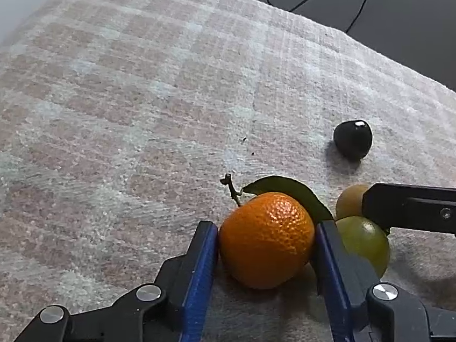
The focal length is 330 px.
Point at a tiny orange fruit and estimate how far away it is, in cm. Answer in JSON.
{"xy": [265, 240], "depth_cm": 10.6}
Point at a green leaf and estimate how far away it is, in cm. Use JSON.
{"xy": [292, 184], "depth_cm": 13.5}
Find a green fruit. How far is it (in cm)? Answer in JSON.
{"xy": [364, 240], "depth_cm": 12.8}
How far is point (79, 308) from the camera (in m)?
0.09
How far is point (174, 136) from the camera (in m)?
0.16
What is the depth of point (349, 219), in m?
0.14
